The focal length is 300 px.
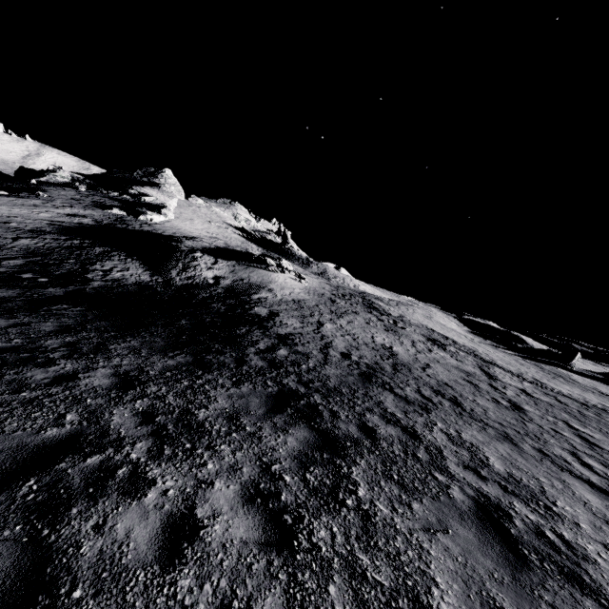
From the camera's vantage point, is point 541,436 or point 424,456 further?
point 541,436

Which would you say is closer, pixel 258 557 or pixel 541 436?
pixel 258 557

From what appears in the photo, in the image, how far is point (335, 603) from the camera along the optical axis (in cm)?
268

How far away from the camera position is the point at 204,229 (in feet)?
174

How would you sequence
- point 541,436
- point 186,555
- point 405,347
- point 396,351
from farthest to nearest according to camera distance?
point 405,347 > point 396,351 > point 541,436 > point 186,555

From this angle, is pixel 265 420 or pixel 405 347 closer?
pixel 265 420

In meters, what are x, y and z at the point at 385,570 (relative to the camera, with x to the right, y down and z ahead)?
(0.84, 2.74, 3.14)

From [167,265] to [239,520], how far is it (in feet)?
72.9

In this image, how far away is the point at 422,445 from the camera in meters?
6.14

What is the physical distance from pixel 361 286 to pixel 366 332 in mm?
44807

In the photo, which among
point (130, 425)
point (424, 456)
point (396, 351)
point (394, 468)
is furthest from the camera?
point (396, 351)

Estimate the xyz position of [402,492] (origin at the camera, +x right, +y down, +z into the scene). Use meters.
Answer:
(1.44, 2.77, 4.50)

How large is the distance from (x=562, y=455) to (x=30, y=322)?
1461 centimetres

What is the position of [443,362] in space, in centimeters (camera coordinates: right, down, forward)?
(745, 308, 1628)

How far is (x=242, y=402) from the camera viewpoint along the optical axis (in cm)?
628

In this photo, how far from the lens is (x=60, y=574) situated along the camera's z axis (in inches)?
94.8

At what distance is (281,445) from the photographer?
500 centimetres

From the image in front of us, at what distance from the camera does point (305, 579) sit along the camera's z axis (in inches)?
112

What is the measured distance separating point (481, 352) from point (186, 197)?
69603mm

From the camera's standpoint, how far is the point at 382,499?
13.9ft

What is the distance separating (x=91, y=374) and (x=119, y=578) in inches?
177

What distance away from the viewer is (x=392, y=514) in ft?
13.1

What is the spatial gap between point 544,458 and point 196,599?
320 inches
